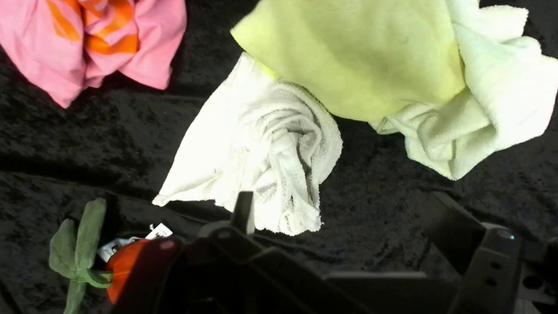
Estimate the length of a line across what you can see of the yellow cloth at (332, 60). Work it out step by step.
Actual size ≈ 17.6 cm
Endpoints: (258, 60), (461, 60)
Size in the image = 461 - 258 = 203 px
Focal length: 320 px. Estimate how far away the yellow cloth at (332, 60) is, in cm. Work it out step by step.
Distance = focal length × actual size / size in the image = 320 × 17.6 / 203 = 27.7 cm
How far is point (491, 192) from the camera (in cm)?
37.2
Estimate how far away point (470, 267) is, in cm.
9.0
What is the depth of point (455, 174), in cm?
32.2
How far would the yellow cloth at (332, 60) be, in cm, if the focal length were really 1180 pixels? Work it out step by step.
Distance = focal length × actual size / size in the image = 1180 × 17.6 / 203 = 102.3 cm
